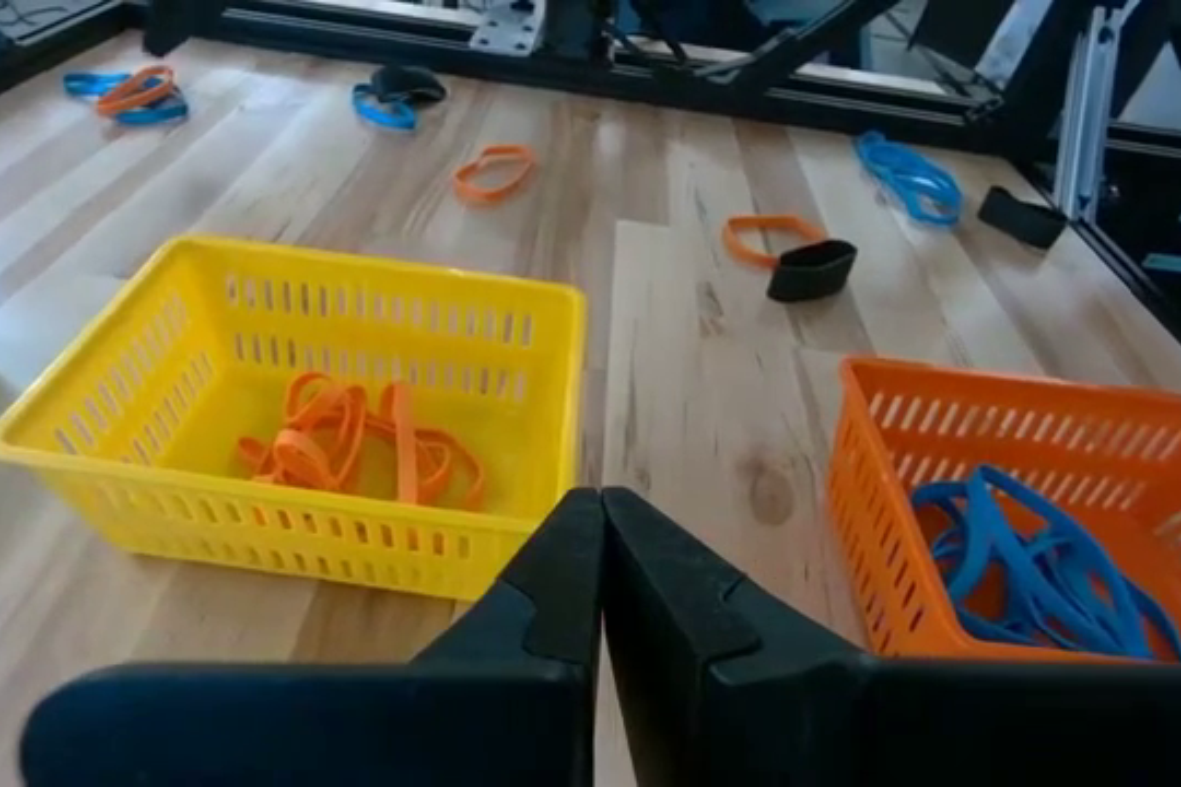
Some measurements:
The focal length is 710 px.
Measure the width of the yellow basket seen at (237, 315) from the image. The true width of the yellow basket seen at (237, 315) is 6.0 inches.
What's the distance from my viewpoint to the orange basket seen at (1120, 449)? In camera coordinates, the orange basket seen at (1120, 449) has a depth of 10.2 inches.
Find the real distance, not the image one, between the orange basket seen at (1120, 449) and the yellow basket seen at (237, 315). In the real scene, the orange basket seen at (1120, 449) and the yellow basket seen at (237, 315) are separated by 13.1 inches, point to point.
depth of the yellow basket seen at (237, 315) The yellow basket seen at (237, 315) has a depth from the camera of 10.6 inches.
